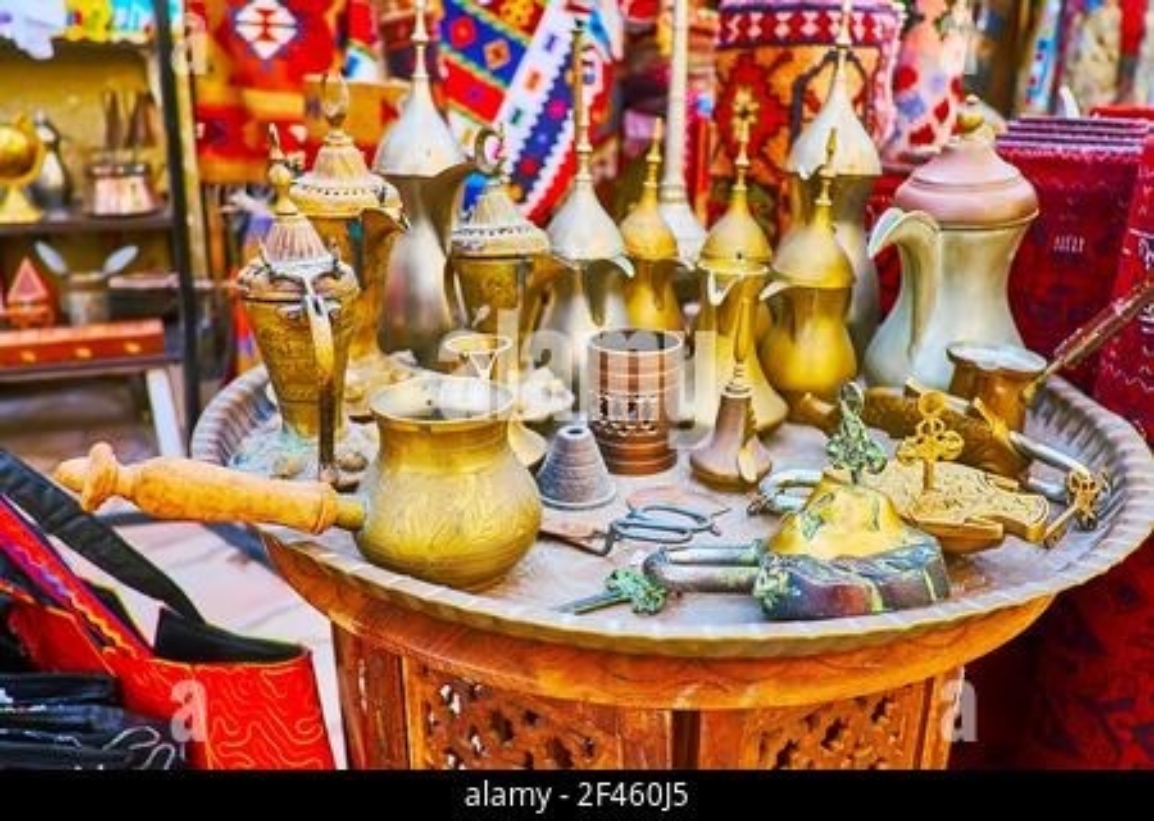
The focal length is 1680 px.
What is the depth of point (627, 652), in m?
0.908
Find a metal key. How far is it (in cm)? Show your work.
Position in the image: (621, 593)
Opposite edges: (557, 609), (662, 588)
Size in pixels = sqrt((662 - 557)^2 + (609 - 588)^2) = 107 px
True size ≈ 6.0 cm
Distance from the camera = focal length * true size / size in pixels = 1680 * 6.0 / 107 = 94.2 cm
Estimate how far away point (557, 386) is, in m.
1.169
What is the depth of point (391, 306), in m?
1.212
